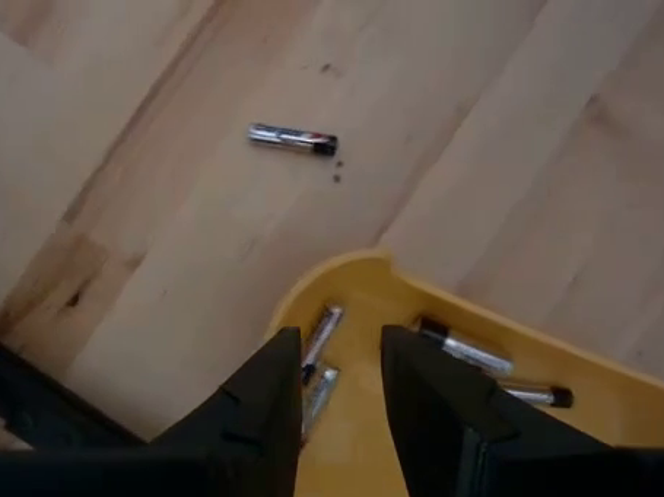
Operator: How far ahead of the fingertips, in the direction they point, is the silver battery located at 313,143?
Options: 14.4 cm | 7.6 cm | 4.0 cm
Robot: 14.4 cm
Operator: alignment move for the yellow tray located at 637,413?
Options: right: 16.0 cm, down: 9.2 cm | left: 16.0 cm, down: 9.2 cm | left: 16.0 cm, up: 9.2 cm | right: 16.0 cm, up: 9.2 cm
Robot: right: 16.0 cm, down: 9.2 cm
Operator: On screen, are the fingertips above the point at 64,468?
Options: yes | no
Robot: yes
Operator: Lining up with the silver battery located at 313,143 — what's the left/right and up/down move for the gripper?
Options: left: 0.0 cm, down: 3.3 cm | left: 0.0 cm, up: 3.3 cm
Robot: left: 0.0 cm, up: 3.3 cm
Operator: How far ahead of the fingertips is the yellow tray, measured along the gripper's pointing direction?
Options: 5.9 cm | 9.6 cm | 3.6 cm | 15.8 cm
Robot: 9.6 cm
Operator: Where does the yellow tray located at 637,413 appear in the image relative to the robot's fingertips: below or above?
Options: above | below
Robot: below
